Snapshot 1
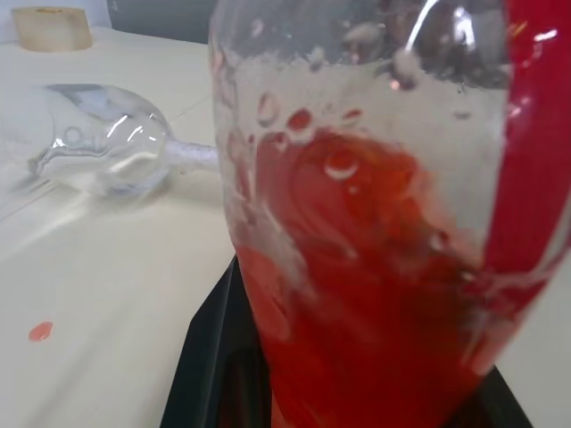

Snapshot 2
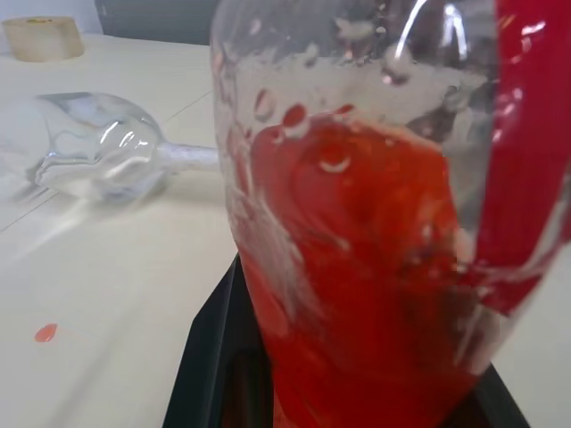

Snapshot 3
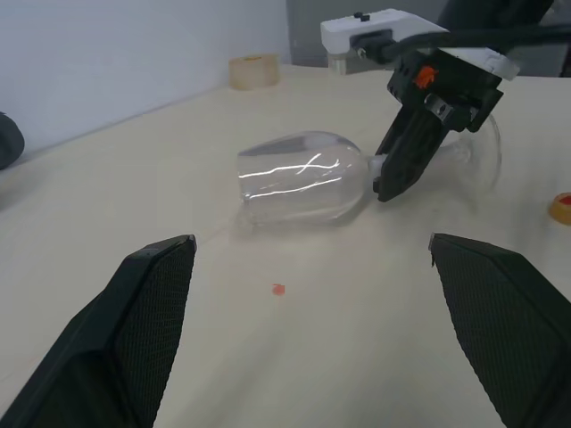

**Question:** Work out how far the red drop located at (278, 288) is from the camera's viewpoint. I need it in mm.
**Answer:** Roughly 243 mm.

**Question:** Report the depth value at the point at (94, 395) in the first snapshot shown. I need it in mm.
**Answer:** Roughly 128 mm.

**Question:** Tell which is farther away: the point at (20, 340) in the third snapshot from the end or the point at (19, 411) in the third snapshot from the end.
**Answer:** It would be the point at (20, 340) in the third snapshot from the end.

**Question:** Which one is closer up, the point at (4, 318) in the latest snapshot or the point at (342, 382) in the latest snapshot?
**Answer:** The point at (342, 382) in the latest snapshot, it seems.

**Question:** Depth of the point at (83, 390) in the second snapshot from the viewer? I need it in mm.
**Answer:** About 148 mm from the camera.

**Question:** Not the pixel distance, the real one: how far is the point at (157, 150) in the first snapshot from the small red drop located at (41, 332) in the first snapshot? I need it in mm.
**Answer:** Around 103 mm.

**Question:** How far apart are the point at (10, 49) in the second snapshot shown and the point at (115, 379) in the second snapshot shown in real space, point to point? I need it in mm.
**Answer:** It's about 689 mm.

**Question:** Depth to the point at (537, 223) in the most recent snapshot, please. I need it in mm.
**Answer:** Maybe 272 mm.

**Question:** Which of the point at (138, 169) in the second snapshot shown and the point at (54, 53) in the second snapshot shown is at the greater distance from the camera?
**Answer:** The point at (54, 53) in the second snapshot shown is the more distant one.

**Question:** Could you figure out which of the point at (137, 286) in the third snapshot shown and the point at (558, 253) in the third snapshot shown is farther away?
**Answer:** It's the point at (558, 253) in the third snapshot shown.

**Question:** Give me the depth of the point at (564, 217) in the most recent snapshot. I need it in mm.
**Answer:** It's roughly 267 mm from the lens.

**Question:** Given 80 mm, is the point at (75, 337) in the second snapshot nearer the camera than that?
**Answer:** No.

